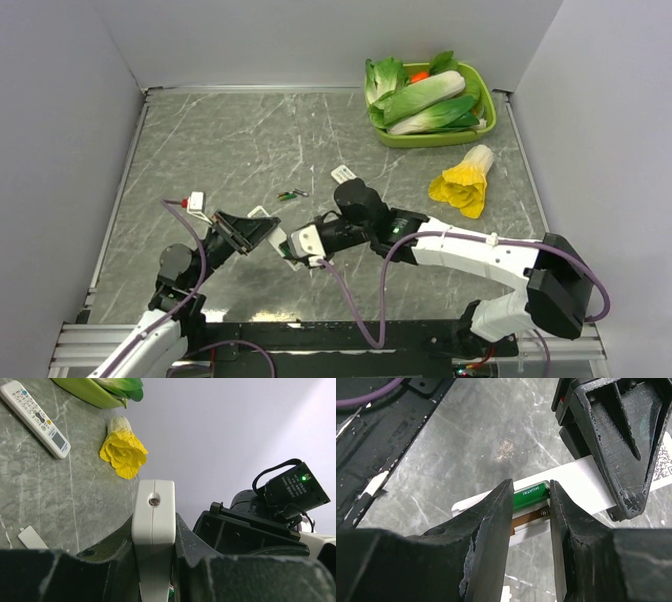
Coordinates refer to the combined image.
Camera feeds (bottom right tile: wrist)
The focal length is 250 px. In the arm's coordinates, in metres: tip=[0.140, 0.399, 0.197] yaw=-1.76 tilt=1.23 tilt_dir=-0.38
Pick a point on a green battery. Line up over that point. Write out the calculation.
Green battery: at (533, 492)
Where the gripper would land: (529, 487)
Error right in the picture ≈ 0.003 m
Error up in the picture ≈ -0.003 m
Picture right, in the arm's axes = (cos(yaw), sin(yaw)) = (cos(-1.76), sin(-1.76)) = (-0.188, -0.982)
Picture up, in the arm's axes = (-sin(yaw), cos(yaw)) = (0.982, -0.188)
Move = error right × picture right + error up × picture up = 0.003 × (-0.188, -0.982) + (-0.003) × (0.982, -0.188) = (-0.004, -0.002) m
New position = tip + move = (0.140, 0.399) + (-0.004, -0.002) = (0.136, 0.397) m
Distance to move = √((-0.004)² + (-0.002)²) = 0.004 m
Already lined up (within 0.02 m)? 0.004 < 0.02, so yes
